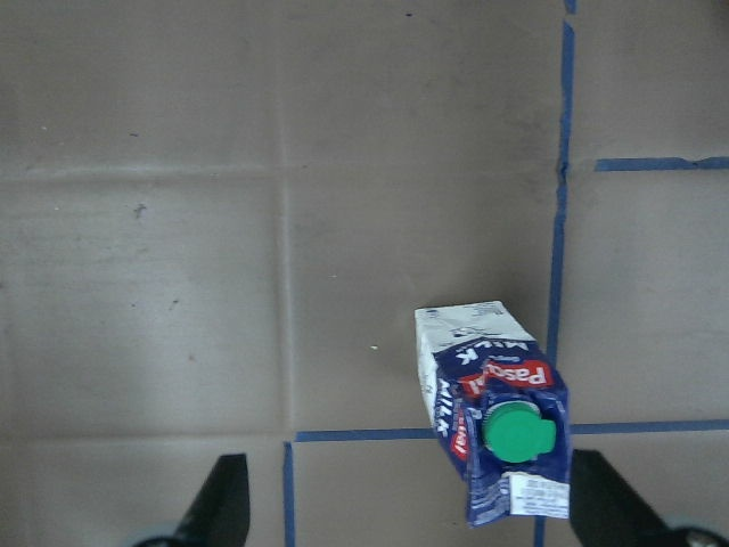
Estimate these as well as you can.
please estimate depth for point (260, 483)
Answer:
About 49.5 centimeters from the camera.
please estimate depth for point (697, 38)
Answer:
About 42.5 centimeters from the camera.
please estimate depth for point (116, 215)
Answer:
About 44.4 centimeters from the camera.
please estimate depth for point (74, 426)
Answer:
About 48.1 centimeters from the camera.
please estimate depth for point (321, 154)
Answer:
About 43.8 centimeters from the camera.
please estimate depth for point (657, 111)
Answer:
About 43.5 centimeters from the camera.
